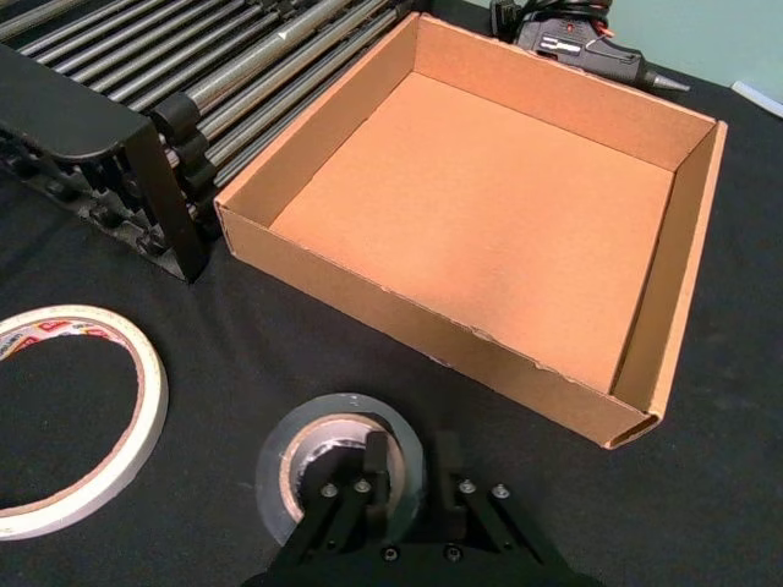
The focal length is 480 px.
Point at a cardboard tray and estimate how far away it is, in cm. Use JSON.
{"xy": [496, 204], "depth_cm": 27.5}
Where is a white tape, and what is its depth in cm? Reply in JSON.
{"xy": [37, 519], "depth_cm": 16.4}
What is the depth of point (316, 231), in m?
0.26
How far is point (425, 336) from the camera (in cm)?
20.9
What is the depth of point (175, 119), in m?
0.18
